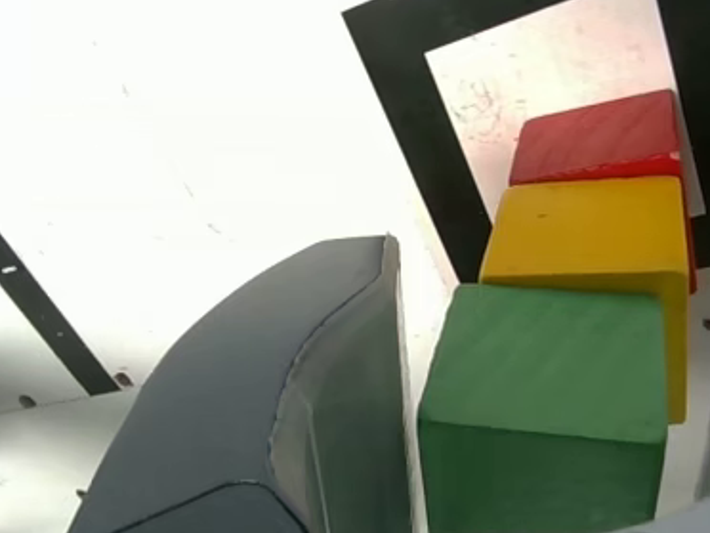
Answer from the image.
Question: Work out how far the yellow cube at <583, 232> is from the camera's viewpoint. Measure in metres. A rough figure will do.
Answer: Looking through the camera, the yellow cube at <583, 232> is about 0.16 metres away.

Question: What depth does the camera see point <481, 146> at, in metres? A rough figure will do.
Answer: The z-distance from the camera to point <481, 146> is 0.22 metres.

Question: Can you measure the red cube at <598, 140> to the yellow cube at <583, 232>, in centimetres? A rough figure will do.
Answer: The red cube at <598, 140> and the yellow cube at <583, 232> sit about 4 centimetres from each other.

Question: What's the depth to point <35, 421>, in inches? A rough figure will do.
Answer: The camera sees point <35, 421> at a depth of 14 inches.

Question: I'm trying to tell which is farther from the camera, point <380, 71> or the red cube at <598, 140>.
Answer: Depth comparison of point <380, 71> and the red cube at <598, 140>: the farther is point <380, 71>.

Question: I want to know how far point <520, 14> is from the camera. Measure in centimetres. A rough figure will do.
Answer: Point <520, 14> sits 20 centimetres from the camera.

